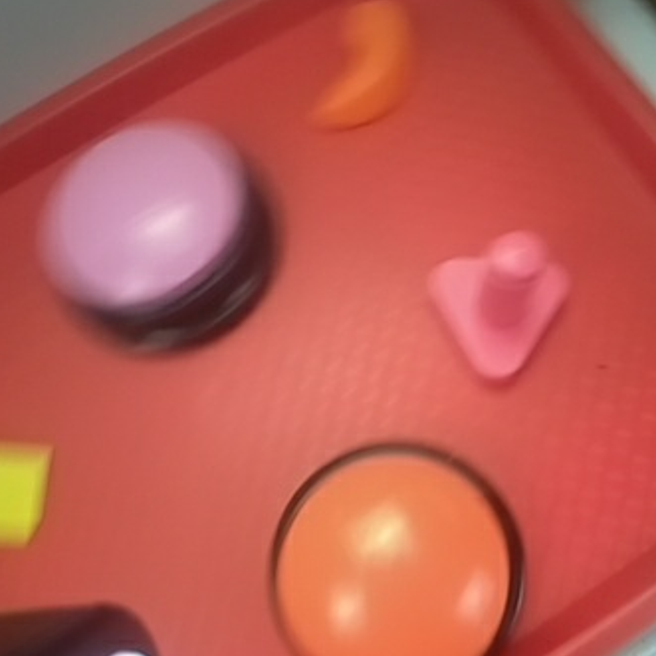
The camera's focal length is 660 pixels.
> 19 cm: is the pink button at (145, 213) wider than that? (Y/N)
N
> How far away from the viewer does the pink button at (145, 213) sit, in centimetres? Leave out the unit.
23.1
